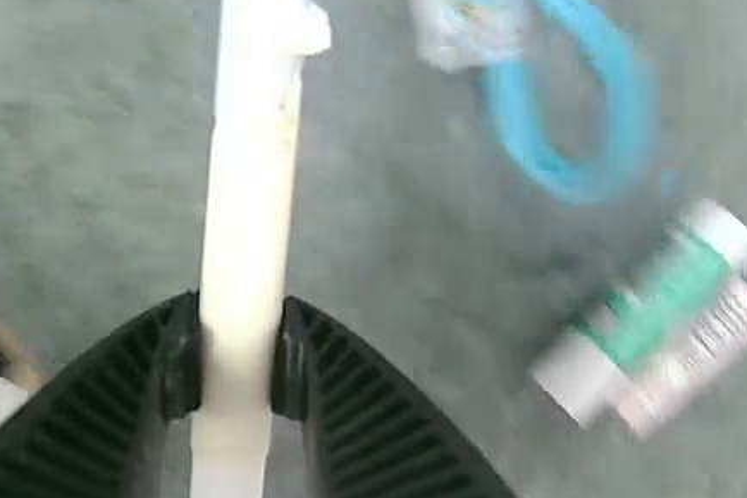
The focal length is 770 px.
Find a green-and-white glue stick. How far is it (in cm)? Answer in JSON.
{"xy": [587, 369], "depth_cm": 24.9}
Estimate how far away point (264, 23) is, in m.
0.112
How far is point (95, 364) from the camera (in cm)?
10.6
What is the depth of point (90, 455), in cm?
9.2
